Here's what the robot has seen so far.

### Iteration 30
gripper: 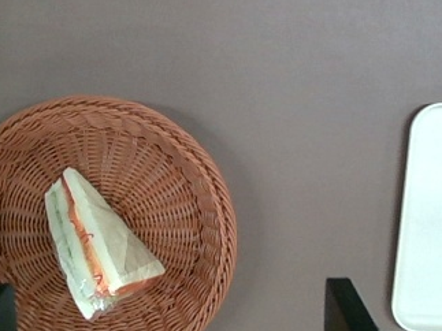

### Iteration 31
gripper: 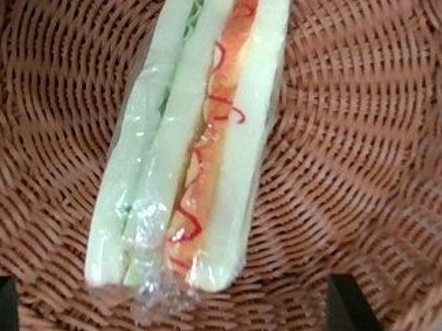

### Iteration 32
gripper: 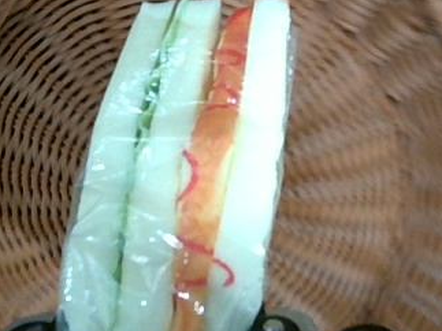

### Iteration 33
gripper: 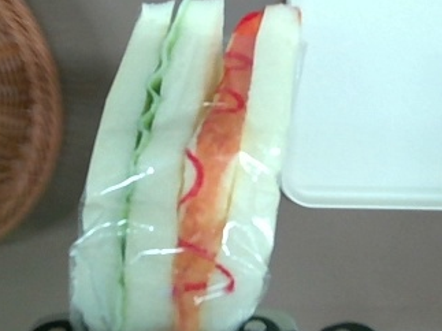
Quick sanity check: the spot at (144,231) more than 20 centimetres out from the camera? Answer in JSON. {"value": false}
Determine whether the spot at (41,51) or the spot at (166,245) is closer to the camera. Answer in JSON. {"value": "spot at (166,245)"}
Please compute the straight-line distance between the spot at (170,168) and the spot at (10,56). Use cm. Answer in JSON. {"value_cm": 38.0}
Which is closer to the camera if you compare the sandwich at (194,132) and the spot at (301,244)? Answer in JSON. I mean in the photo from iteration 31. {"value": "sandwich at (194,132)"}
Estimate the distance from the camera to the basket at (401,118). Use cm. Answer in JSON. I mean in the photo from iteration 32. {"value_cm": 23.4}
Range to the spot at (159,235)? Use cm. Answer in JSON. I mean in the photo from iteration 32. {"value_cm": 11.8}
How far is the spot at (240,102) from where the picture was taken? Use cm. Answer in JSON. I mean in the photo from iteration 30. {"value_cm": 57.6}
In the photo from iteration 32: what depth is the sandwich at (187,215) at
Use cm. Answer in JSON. {"value_cm": 11.9}
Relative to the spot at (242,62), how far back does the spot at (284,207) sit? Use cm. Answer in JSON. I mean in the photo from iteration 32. {"value_cm": 11.6}
